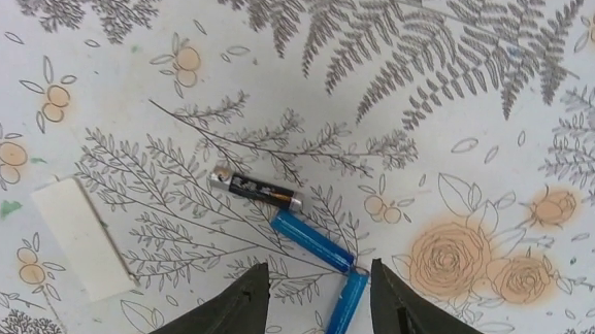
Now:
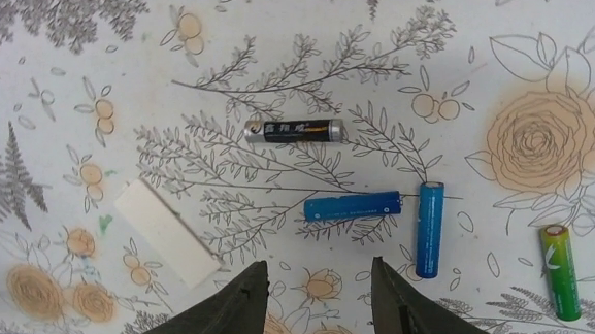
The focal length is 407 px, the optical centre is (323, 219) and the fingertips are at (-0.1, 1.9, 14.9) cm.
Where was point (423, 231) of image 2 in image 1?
[341, 307]
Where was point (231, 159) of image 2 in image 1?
[184, 192]
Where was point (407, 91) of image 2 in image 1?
[365, 189]
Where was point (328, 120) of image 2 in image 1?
[292, 191]
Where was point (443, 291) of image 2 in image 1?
out of view
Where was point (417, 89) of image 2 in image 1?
[373, 190]
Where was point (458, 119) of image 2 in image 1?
[396, 224]
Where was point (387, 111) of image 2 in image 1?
[343, 200]
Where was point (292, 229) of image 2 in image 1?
[222, 272]
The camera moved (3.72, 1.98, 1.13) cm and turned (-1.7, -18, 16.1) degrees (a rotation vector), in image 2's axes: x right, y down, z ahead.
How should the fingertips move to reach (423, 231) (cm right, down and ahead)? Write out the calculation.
Same point in image 1: (341, 307)
Lens distortion: small
With the camera's turn undone = (341, 307) rotated by (1.7, 18, -16.1) degrees = (498, 273)
Disparity in x = 498 - 423 = 75 px
Pixels from centre = 498 - 323 = 175 px
Depth = (focal length × move right - pixels from centre × move ahead) / disparity = (407 × 3.72 - 175 × 1.13) / 75 = (1514.04 - 197.75) / 75 = 1316.29 / 75 = 17.6 cm
Right of the camera = (x - centre x) × depth / focal length = (423 - 323) × 17.6 / 407 = 4.3 cm
Down from the camera = (y - centre y) × depth / focal length = (231 - 219) × 17.6 / 407 = 0.5 cm
From the fingertips = (right, down, depth) - fingertips = (4.3, 0.5, 17.6) - (-0.1, 1.9, 14.9) = (4.4, -1.4, 2.7) cm
Would closing now pinch that exact spot? no
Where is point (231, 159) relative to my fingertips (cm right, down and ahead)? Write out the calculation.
Same point in image 1: (184, 192)
Lens distortion: small
With the camera's turn undone = (184, 192) rotated by (1.7, 18, -16.1) degrees = (312, 202)
Disparity in x = 312 - 231 = 81 px
Pixels from centre = 312 - 323 = -11 px
Depth = (focal length × move right - pixels from centre × move ahead) / disparity = (407 × 3.72 - (-11) × 1.13) / 81 = (1514.04 - (-12.43)) / 81 = 1526.47 / 81 = 18.8 cm
Right of the camera = (x - centre x) × depth / focal length = (231 - 323) × 18.8 / 407 = -4.2 cm
Down from the camera = (y - centre y) × depth / focal length = (159 - 219) × 18.8 / 407 = -2.8 cm
From the fingertips = (right, down, depth) - fingertips = (-4.2, -2.8, 18.8) - (-0.1, 1.9, 14.9) = (-4.1, -4.7, 3.9) cm
Would closing now pinch that exact spot? no
